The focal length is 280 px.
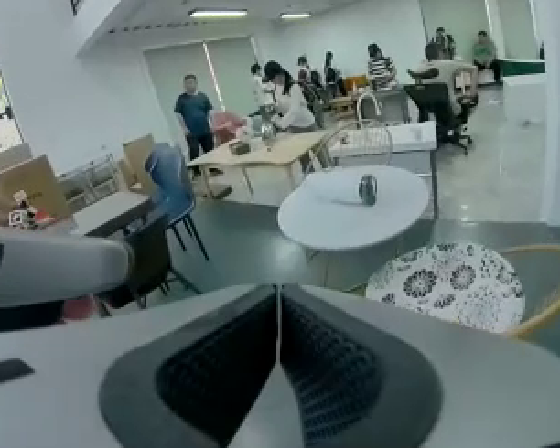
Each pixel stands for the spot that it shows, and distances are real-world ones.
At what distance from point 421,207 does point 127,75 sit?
5010 millimetres

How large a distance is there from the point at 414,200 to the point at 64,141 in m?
4.575

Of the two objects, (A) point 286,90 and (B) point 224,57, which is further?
(B) point 224,57

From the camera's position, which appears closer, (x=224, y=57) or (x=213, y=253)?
(x=213, y=253)

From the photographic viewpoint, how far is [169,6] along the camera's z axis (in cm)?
315.4

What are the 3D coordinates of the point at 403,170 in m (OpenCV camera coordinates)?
(0.459, -0.181, 0.956)

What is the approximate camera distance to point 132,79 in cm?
398.6

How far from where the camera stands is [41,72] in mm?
2813

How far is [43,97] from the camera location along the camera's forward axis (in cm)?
296.2

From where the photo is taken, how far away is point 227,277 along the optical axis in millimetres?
1925

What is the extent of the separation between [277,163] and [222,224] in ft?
2.768

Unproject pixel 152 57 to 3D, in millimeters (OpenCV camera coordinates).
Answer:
(-2385, -2933, 4137)

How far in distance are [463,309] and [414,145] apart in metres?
1.221

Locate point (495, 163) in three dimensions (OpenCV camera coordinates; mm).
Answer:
(2308, -525, 2467)

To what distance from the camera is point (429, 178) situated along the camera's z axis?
1709mm

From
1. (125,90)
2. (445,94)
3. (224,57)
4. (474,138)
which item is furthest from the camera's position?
(224,57)

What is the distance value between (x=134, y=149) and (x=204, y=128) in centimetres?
123.3

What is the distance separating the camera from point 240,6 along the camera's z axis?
370.7 cm

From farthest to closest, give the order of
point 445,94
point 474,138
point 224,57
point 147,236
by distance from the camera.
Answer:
point 224,57
point 474,138
point 445,94
point 147,236

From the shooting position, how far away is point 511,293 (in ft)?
1.961

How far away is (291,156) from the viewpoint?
2.224 metres

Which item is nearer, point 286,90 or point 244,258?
point 244,258

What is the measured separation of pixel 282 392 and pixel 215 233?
1603mm
